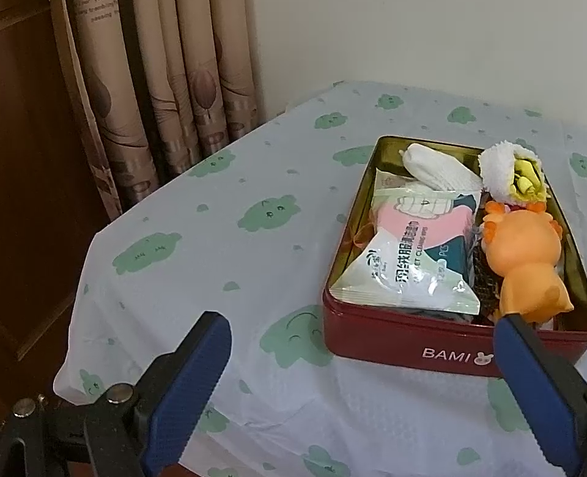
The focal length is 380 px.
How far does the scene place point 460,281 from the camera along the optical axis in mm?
208

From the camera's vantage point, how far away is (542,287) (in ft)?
0.61

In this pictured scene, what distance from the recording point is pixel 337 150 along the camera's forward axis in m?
0.47

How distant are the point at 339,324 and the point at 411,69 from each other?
0.59m

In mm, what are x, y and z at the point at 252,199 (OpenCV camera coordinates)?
(-43, -41, 392)

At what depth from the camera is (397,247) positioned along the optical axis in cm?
23.8

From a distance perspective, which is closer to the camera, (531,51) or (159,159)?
(531,51)

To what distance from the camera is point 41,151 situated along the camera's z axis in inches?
24.35

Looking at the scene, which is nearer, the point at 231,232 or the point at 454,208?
the point at 454,208

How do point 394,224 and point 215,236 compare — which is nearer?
point 394,224

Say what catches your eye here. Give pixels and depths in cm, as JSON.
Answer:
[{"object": "white sock", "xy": [435, 166], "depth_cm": 31.2}, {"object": "worktop", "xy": [307, 405], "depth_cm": 22.4}, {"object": "red tin", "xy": [398, 337], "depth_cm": 21.2}, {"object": "wipes pack", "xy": [417, 264], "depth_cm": 22.6}, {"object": "orange toy", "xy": [527, 264], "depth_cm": 19.8}, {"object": "rolled towel", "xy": [515, 172], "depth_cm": 27.2}]

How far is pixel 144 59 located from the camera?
61.8 centimetres

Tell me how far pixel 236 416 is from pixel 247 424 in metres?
0.01

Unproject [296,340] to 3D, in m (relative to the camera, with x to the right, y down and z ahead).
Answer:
(0.001, 0.071, 0.253)

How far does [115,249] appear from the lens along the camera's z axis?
13.75 inches

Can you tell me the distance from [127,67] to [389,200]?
561 mm

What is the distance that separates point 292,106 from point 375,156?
541 millimetres

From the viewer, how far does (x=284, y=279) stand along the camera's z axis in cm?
30.0
